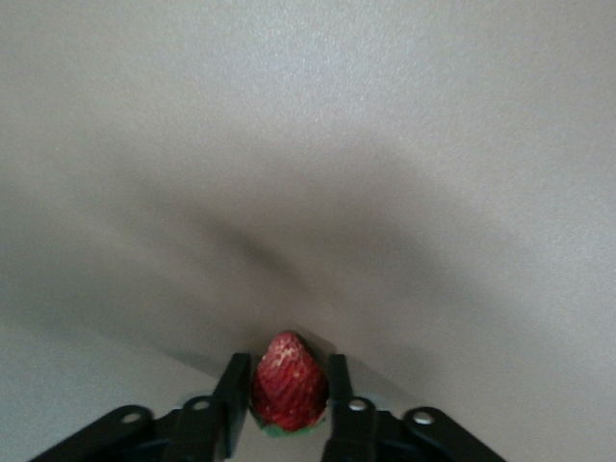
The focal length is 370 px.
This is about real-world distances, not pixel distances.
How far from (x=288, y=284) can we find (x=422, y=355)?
0.065 m

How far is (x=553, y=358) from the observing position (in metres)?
0.158

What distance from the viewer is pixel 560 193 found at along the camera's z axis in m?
0.139

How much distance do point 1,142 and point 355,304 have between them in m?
0.147

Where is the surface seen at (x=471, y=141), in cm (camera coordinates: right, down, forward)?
(5.8, -3.4, 13.4)

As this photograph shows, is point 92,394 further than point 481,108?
Yes

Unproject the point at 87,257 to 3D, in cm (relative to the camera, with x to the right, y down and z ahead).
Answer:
(-8.9, 0.9, 14.8)

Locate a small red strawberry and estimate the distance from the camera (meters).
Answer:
(287, 392), 0.137 meters

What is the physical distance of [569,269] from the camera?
0.483 feet

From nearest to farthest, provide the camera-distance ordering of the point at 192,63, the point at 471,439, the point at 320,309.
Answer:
the point at 471,439, the point at 192,63, the point at 320,309

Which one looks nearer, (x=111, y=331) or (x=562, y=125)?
(x=562, y=125)

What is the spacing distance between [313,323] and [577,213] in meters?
0.112

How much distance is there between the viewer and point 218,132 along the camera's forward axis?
5.29 inches

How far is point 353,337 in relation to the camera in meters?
0.156

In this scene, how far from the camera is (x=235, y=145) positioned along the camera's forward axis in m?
0.136

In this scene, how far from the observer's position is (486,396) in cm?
16.4

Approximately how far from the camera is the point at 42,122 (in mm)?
134

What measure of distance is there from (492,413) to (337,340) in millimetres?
80
